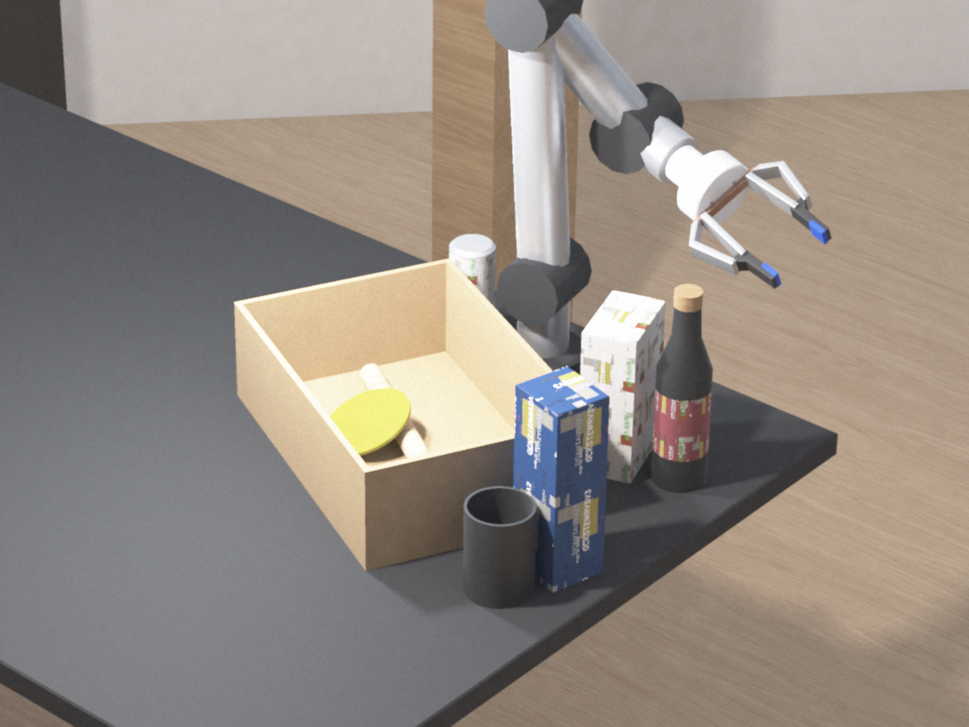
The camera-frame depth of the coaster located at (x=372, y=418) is 3.26 metres.
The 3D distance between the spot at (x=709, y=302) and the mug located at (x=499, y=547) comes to 2.32 metres.
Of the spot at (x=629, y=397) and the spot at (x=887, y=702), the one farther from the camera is the spot at (x=887, y=702).
